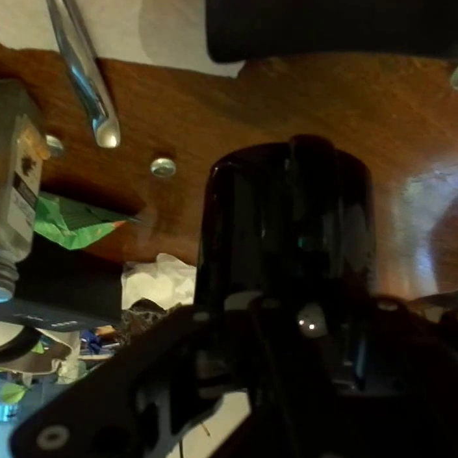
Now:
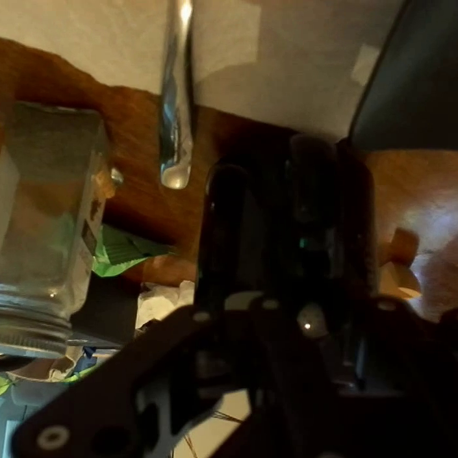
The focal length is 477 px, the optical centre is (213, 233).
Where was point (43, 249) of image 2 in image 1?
out of view
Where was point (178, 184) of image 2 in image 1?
[112, 142]
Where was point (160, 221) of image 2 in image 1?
[114, 189]
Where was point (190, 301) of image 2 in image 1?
[168, 272]
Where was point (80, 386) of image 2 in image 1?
on the gripper
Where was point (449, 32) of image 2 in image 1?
out of view
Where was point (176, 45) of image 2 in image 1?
out of view
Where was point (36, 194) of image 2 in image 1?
out of view
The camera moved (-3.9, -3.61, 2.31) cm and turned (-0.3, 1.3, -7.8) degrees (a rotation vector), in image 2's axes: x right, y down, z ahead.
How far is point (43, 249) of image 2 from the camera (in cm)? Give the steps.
Match in image 1: out of view, so can't triangulate
Estimated depth: about 18.6 cm
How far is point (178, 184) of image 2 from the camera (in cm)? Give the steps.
Match in image 1: (112, 142)
Lens distortion: small
Without the rotation = (112, 142) rotated by (0.3, -1.3, 7.8) degrees = (114, 125)
Parallax in x = 114 - 178 = -64 px
Pixels from centre = 114 - 213 = -99 px
Depth = (focal length * move right - pixels from centre * move ahead) / parallax = (477 * (-3.9) - (-99) * 2.31) / (-64) = (-1860.3 - (-228.69)) / (-64) = -1631.61 / (-64) = 25.5 cm
